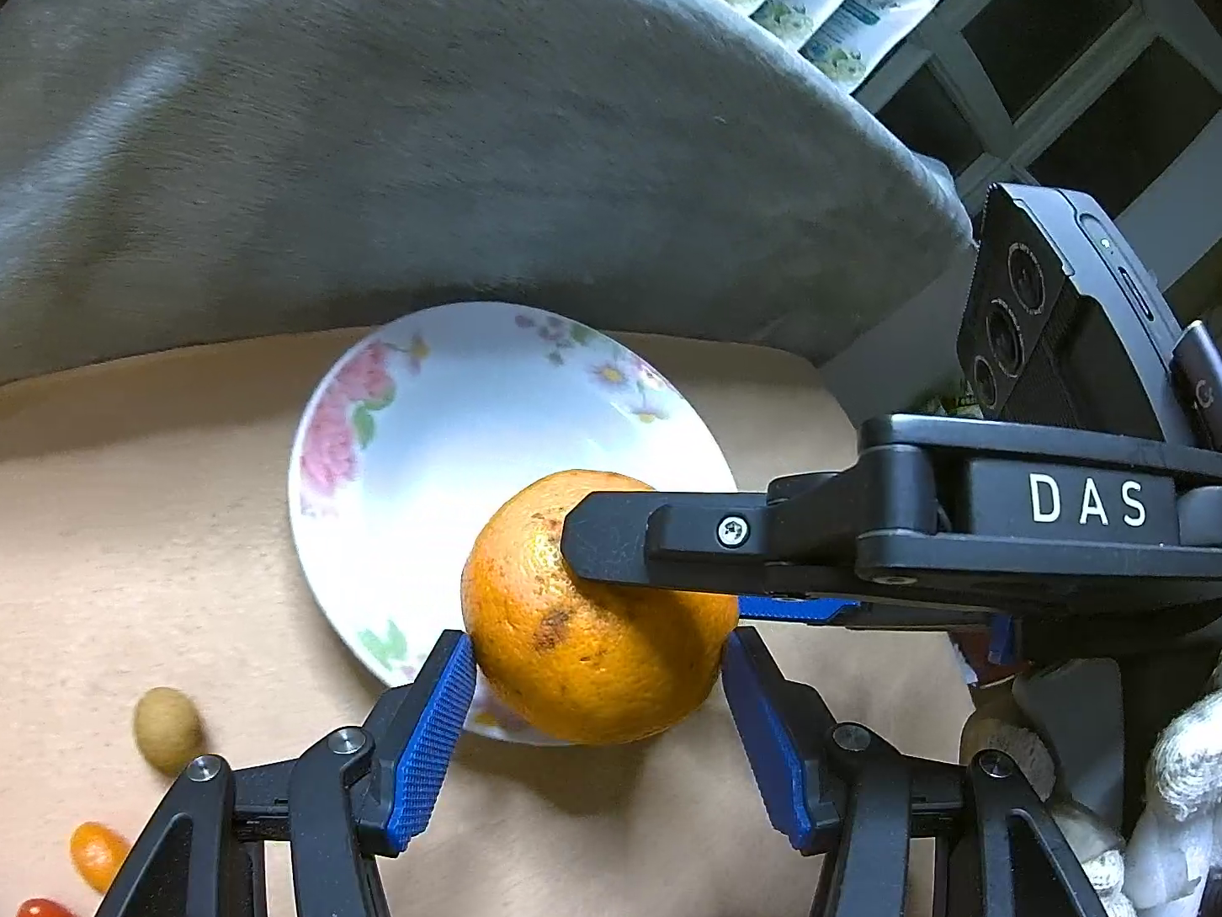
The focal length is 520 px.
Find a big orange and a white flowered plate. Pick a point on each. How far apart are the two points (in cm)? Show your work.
Big orange: pixel (588, 660), depth: about 10.8 cm
White flowered plate: pixel (466, 402), depth: about 22.0 cm
Offset in the image plane: about 9.6 cm
Depth offset = 22.0 - 10.8 = 11.2 cm
Total distance = sqrt(offset in the image plane^2 + depth offset^2) = sqrt(9.6^2 + 11.2^2) = 14.8 cm
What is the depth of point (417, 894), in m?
0.123
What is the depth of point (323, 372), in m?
0.195
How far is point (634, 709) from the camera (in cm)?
11.1
